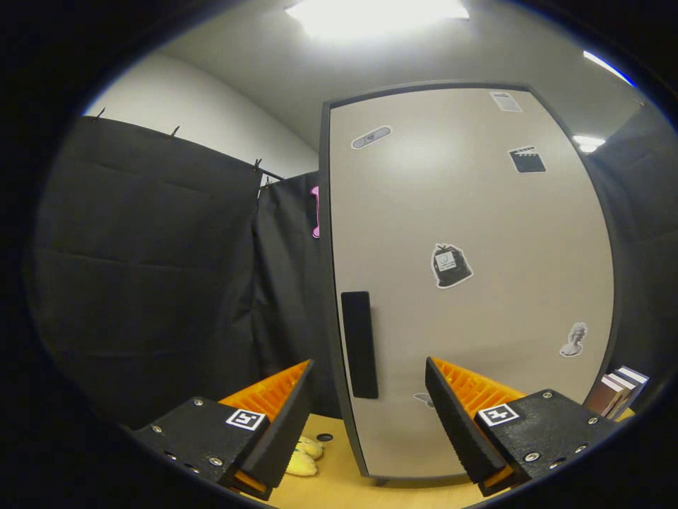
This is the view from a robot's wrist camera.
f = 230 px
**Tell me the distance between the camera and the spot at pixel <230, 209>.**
119.5 cm.

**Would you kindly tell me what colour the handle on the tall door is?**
The handle is black.

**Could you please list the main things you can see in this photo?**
I can see a tall cabinet with stickers, two gripper fingers, dark curtains, some books, a yellow item on the table and ceiling lights.

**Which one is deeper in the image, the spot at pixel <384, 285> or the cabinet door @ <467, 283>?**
The spot at pixel <384, 285>.

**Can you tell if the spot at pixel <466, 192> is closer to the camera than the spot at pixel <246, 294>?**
Yep.

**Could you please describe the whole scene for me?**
A wide, round-edged view shows a pale door in a dark frame standing on a light yellowish surface, with several stickers on its front. Dark fabric hangs around the area, and bright lights shine from the ceiling. Two gripper fingers with orange inner faces reach in from the bottom.

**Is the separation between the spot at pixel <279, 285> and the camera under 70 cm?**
Nope.

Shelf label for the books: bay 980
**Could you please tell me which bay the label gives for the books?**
The label gives bay 980 for the books.

